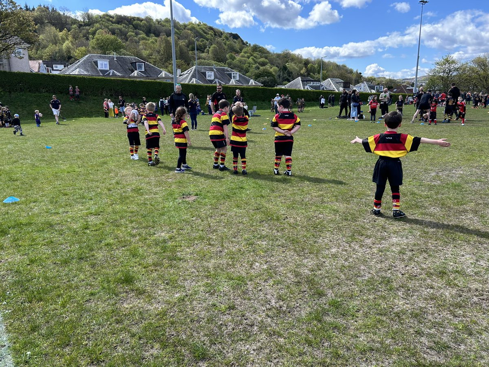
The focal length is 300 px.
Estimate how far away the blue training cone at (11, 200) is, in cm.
632.8
